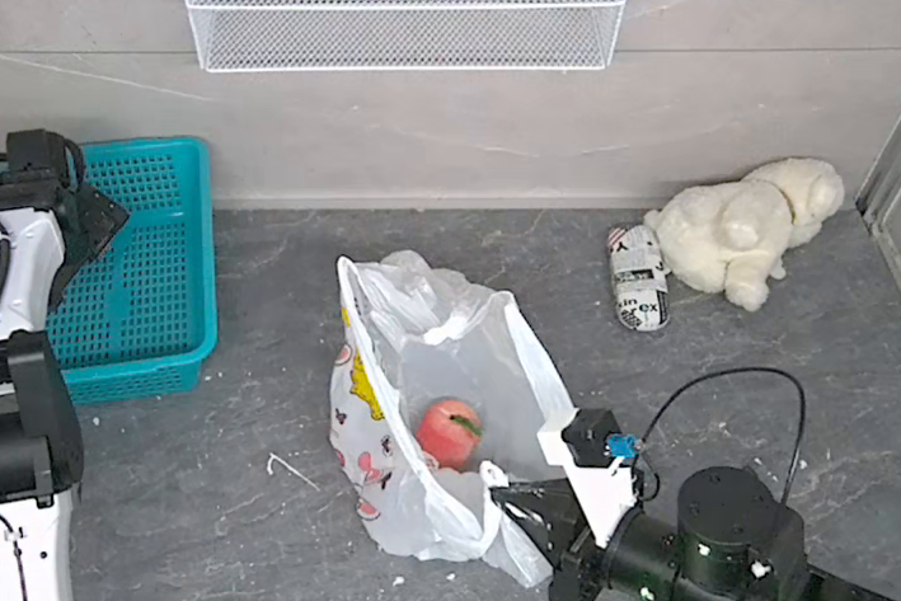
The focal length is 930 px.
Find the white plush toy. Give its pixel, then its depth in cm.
(724, 238), 106.0 cm
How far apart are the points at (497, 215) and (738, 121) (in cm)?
32.2
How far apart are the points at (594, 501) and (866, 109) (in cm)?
79.1
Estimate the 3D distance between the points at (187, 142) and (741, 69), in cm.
68.2
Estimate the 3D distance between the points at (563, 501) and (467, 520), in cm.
13.3
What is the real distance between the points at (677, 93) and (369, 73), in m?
0.379
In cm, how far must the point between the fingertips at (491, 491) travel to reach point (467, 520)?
4.4
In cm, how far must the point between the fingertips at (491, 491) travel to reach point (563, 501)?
9.5
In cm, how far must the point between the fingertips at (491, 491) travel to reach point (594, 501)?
10.9
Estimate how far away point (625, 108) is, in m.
1.144
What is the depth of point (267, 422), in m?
1.029
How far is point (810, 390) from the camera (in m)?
1.058
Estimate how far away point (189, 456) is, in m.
1.000
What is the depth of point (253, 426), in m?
1.027
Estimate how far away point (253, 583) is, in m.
0.910
